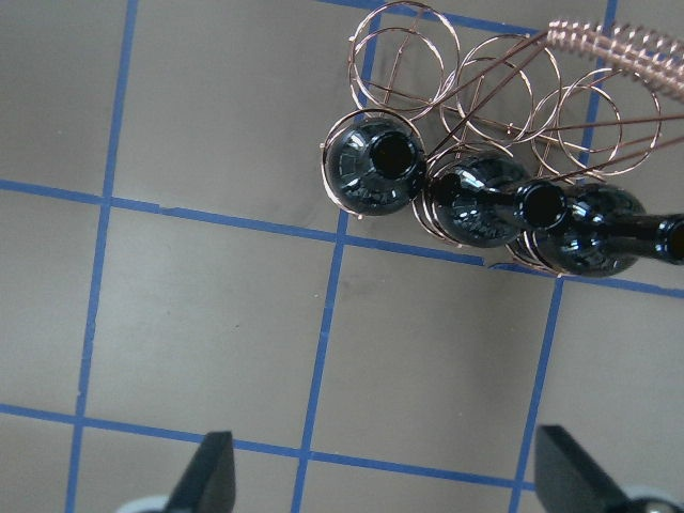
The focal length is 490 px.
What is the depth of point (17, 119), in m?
0.499
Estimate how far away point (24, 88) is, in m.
0.496
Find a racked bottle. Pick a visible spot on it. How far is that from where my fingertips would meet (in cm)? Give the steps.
Where the fingertips would meet: at (381, 438), depth ~ 16.0 cm
Racked bottle: at (485, 198), depth ~ 32.7 cm
Forward = object depth - fingertip depth = 32.7 - 16.0 = 16.7 cm
Right of the fingertips ~ 8.0 cm
Down from the fingertips ~ -9.6 cm
Straight-line distance = sqrt(forward**2 + right**2 + down**2) = sqrt(16.7**2 + 8.0**2 + (-9.6)**2) = 20.9 cm
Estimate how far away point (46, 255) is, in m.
0.512
